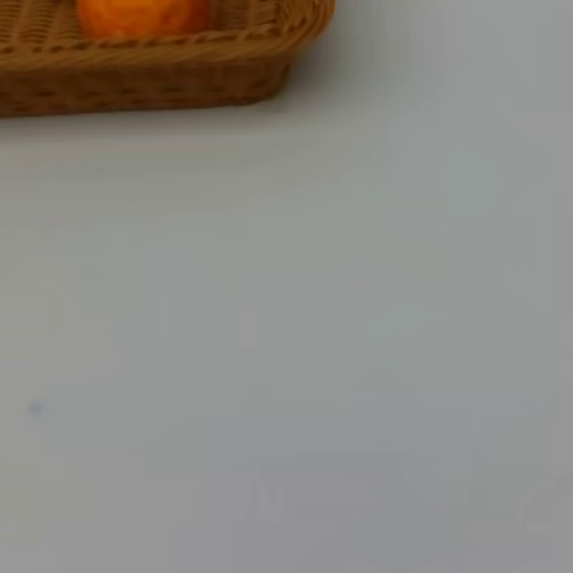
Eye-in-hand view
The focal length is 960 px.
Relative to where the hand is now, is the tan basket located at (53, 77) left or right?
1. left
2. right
1
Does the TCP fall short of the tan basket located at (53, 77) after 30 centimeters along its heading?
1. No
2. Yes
2
